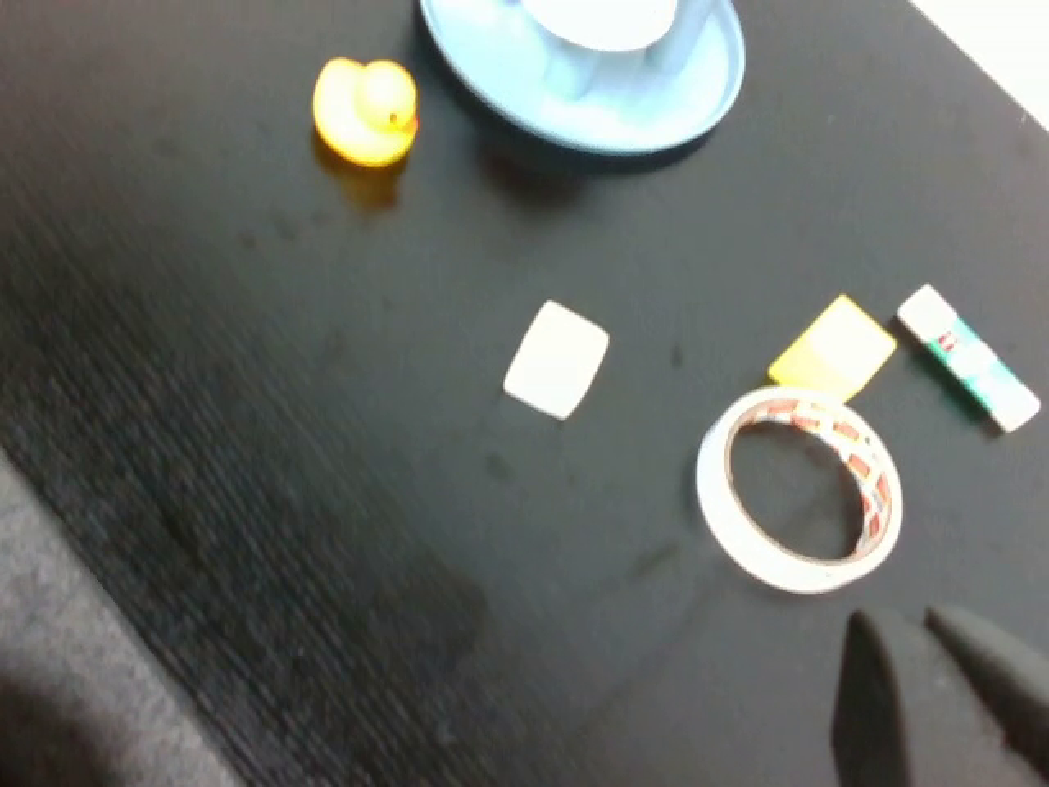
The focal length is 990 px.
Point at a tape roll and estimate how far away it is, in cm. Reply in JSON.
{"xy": [799, 409], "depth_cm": 49.3}
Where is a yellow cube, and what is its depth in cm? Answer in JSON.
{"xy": [843, 348], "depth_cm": 49.1}
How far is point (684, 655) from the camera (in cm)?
43.1
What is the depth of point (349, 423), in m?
0.437
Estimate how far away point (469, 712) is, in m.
0.395
